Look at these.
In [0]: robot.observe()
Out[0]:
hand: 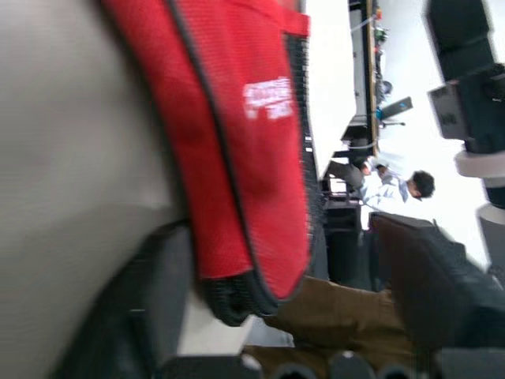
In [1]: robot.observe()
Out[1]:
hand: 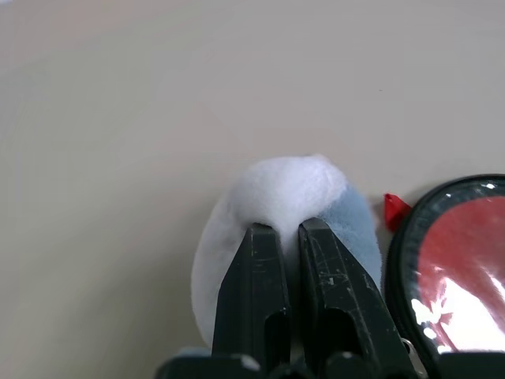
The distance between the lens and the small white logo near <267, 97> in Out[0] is 4 inches.
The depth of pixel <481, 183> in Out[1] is 8 inches.
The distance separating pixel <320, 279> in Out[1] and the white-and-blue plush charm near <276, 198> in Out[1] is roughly 1 inch.
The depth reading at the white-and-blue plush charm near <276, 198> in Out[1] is 3 inches.
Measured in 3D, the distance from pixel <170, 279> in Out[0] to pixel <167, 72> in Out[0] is 2 inches.
